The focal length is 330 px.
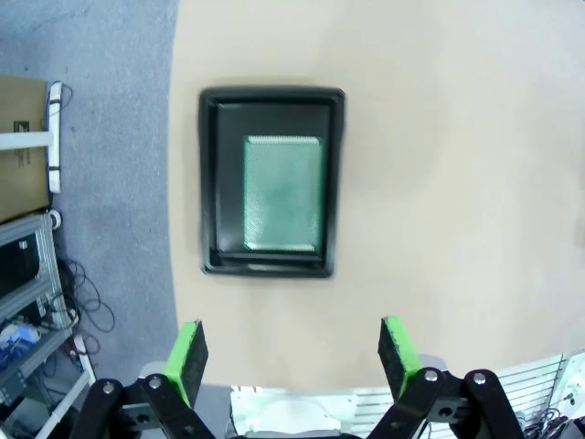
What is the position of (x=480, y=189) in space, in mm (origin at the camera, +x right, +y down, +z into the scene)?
(218, -40, 340)

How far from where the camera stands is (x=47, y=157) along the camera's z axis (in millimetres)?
1193

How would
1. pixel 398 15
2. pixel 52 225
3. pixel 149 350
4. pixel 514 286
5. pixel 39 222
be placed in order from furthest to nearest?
1. pixel 149 350
2. pixel 52 225
3. pixel 39 222
4. pixel 514 286
5. pixel 398 15

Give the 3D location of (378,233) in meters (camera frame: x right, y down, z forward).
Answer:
(0.094, 0.011, 0.353)

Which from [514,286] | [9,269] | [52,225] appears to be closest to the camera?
[514,286]

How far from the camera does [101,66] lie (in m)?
1.106

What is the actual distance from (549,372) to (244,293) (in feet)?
2.573

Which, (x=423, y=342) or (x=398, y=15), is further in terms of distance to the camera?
(x=423, y=342)

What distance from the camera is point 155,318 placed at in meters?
1.383

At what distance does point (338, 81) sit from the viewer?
12.35 inches

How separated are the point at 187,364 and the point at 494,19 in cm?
44.7

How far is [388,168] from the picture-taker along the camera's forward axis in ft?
1.100

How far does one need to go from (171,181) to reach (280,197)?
0.390 ft

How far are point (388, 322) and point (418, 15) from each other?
1.082 feet

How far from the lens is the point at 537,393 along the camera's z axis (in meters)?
0.599

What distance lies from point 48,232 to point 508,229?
5.175 feet

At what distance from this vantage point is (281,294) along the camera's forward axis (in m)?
0.371

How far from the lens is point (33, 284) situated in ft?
3.580

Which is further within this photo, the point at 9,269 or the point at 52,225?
the point at 52,225

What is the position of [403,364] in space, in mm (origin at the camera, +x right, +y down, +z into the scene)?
(39, 50, 106)

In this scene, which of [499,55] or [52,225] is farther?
[52,225]

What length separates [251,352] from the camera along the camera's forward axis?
0.391 meters

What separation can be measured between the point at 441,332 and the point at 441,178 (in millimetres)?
200
